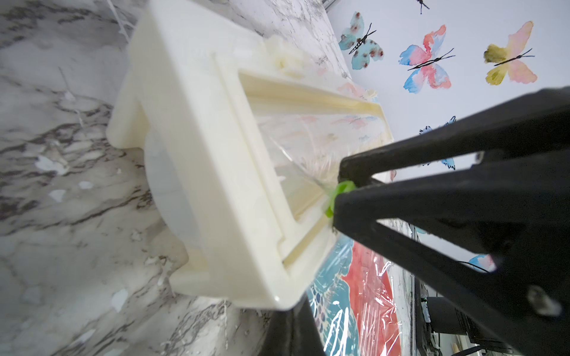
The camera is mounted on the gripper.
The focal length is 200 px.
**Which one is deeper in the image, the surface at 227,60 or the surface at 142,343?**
The surface at 142,343.

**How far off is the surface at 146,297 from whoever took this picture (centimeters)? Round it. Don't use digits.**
Nine centimetres.

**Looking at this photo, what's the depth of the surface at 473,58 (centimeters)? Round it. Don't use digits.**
Fifty-two centimetres.

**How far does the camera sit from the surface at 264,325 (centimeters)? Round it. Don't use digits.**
Seven centimetres.

